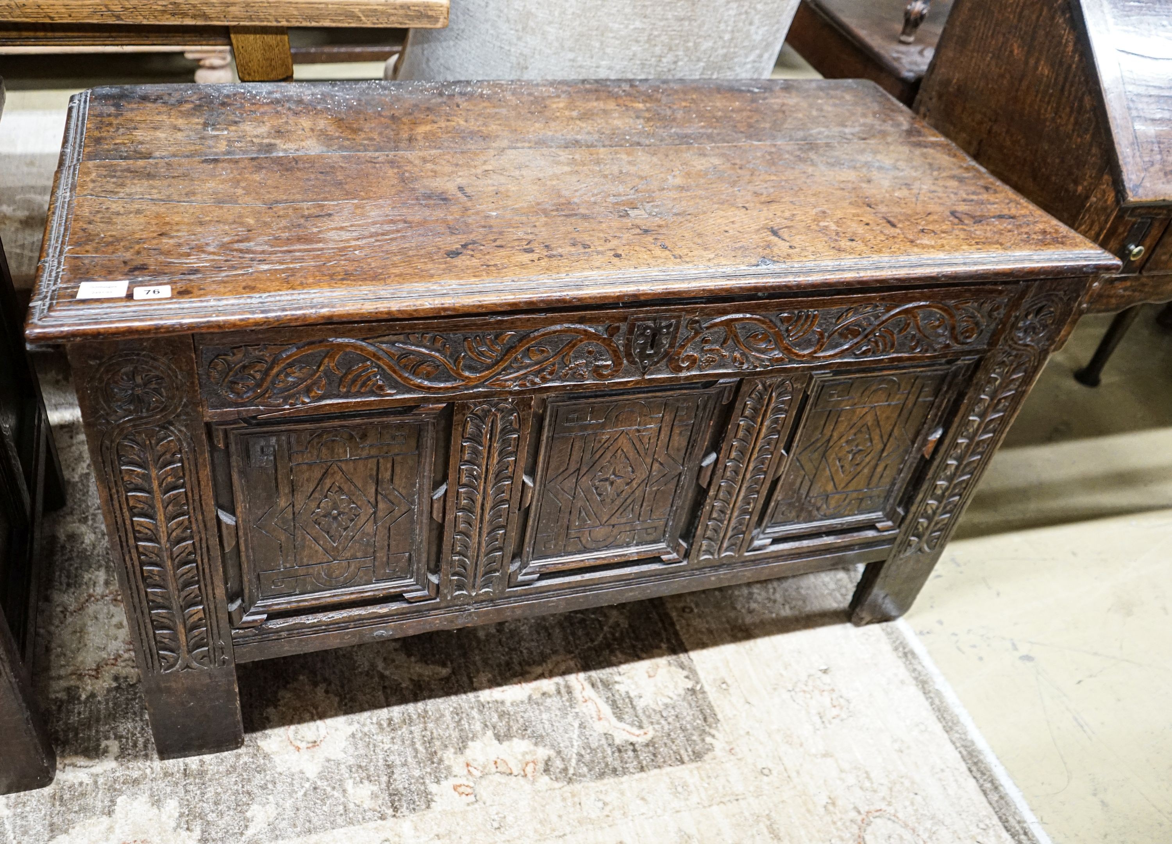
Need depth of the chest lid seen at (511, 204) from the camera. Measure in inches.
65.4 in.

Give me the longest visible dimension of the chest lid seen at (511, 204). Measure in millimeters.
1150 mm.

